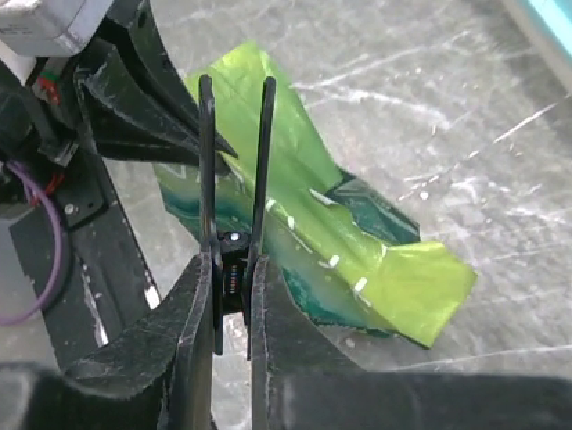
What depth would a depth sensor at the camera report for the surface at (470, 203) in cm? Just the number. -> 47.1
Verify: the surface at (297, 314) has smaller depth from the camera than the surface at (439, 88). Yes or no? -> Yes.
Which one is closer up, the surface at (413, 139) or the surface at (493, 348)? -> surface at (493, 348)
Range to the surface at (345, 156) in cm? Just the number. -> 51.5
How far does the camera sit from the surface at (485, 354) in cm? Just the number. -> 42.9
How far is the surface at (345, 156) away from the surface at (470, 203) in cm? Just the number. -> 11.9
